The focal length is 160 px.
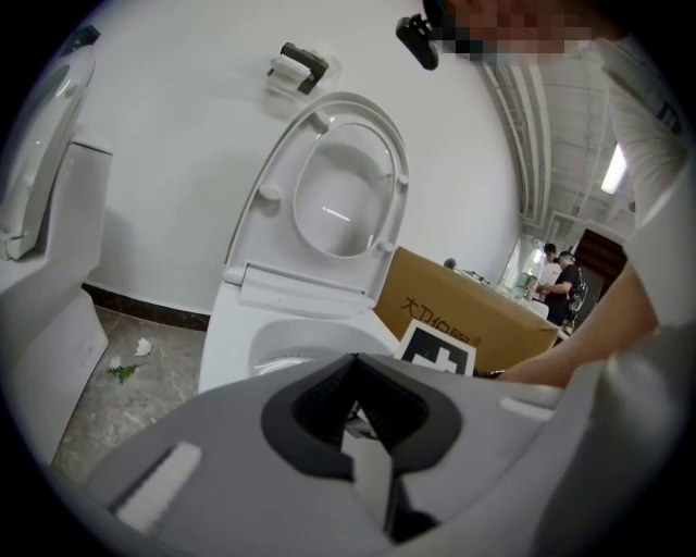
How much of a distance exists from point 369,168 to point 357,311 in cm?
38.9

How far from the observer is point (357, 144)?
36.4 cm

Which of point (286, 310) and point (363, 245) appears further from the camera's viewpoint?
point (363, 245)

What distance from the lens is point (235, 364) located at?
0.147 metres

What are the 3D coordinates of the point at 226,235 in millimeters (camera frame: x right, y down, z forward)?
(-425, -145, 479)

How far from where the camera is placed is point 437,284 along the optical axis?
64.7 centimetres

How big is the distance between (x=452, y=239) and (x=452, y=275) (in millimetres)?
703

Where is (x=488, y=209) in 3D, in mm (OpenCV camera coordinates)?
(1378, -677, 1273)

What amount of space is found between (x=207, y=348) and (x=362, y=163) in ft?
1.648

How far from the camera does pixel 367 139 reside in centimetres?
37.0

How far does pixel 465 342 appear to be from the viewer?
0.508 meters

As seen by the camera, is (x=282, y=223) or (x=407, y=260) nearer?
(x=282, y=223)

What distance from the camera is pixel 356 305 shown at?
0.409 meters

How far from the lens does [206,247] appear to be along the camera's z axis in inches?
18.08

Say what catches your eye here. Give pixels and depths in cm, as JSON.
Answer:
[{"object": "brown cardboard box", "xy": [468, 310], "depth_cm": 52.8}, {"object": "white toilet bowl", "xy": [285, 347], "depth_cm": 29.5}]

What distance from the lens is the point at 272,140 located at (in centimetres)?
41.7

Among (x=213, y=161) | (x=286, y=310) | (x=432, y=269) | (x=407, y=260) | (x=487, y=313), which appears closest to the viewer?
(x=286, y=310)

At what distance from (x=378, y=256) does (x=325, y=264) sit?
155 millimetres
